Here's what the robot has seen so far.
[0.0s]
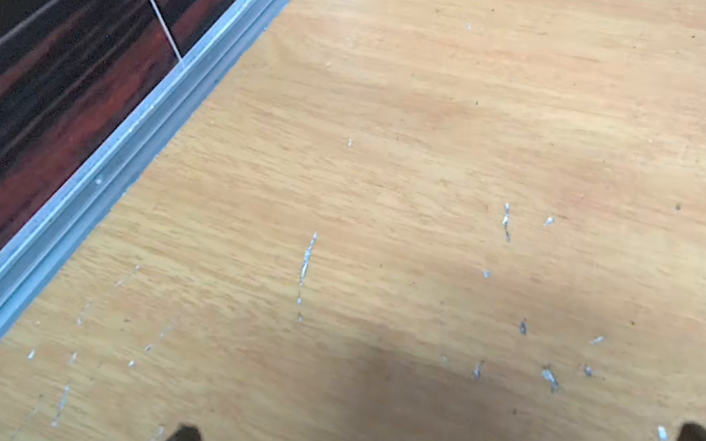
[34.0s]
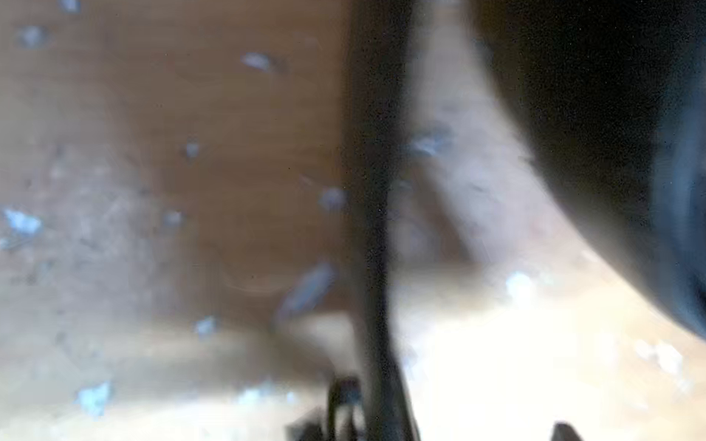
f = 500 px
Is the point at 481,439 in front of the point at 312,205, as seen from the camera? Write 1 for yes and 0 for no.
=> 0
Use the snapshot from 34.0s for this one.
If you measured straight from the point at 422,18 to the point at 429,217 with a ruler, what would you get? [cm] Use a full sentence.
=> From the point at 422,18 to the point at 429,217 it is 3.6 cm.
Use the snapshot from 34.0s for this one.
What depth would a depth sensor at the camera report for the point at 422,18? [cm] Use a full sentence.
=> The point at 422,18 appears at a camera distance of 7.3 cm.
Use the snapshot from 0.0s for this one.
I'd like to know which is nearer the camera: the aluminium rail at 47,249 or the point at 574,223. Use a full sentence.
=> In the comparison between the aluminium rail at 47,249 and the point at 574,223, the closer to the camera is the point at 574,223.
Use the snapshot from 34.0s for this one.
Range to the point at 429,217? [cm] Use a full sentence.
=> The estimated depth of the point at 429,217 from the camera is 9.5 cm.
